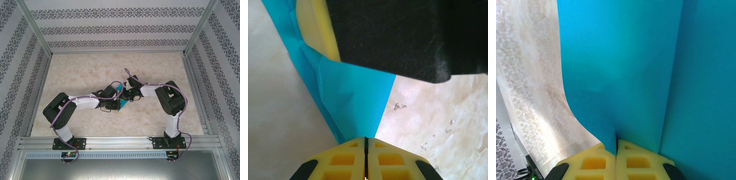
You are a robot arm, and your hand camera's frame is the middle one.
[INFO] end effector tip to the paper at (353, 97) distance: 3 centimetres
